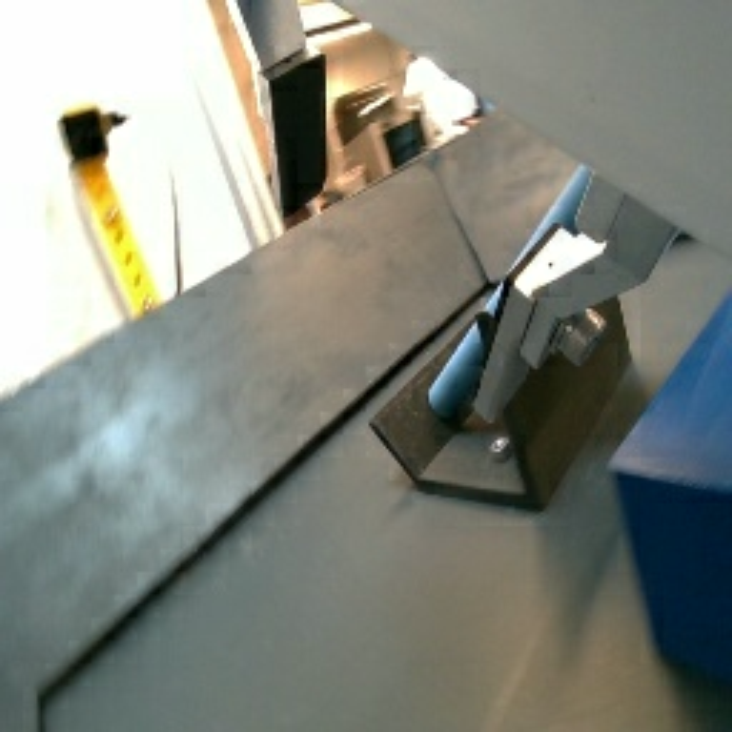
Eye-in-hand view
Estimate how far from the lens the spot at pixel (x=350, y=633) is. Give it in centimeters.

Looks like 20.2 centimeters.

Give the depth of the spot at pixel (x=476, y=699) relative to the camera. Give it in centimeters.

Its depth is about 14.9 centimeters.

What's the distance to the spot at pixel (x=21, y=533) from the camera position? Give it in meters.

Somewhere near 0.318 meters.

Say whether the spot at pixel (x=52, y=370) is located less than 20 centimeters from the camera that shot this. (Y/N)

N.

